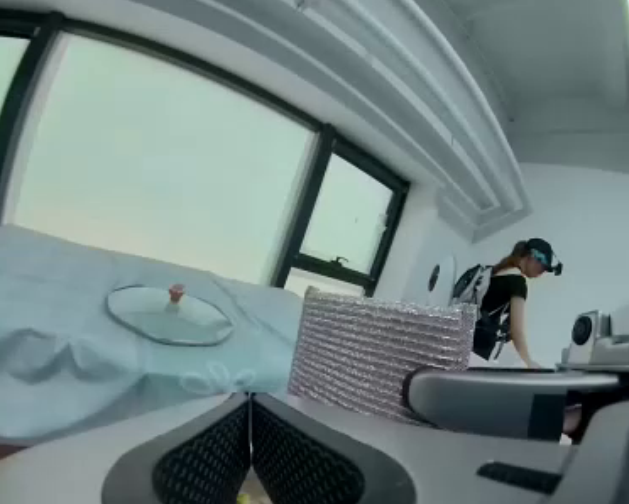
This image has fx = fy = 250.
Distance of the surface at <430, 251> from camera < 0.9 m?
Answer:
no
Give the depth of the surface at <217, 36> relative to the camera.
Answer:
The surface at <217, 36> is at a depth of 0.923 m.
Work out how far the surface at <125, 54> is from the camera's viewpoint.
Answer:
Relative to the camera, the surface at <125, 54> sits at a depth of 0.918 m.
which one closer to camera, the surface at <232, 73> or the surface at <124, 413>?
Answer:
Comparing how far the surface at <232, 73> and the surface at <124, 413> are from the camera, the nearer is the surface at <124, 413>.
Checking: how far is the surface at <146, 114> from my camera right now?
Answer:
As far as I can tell, the surface at <146, 114> is 1.055 m from the camera.
Next, the distance between the surface at <430, 251> and the surface at <125, 54>.
Answer:
The distance separating the surface at <430, 251> and the surface at <125, 54> is roughly 2.414 m.
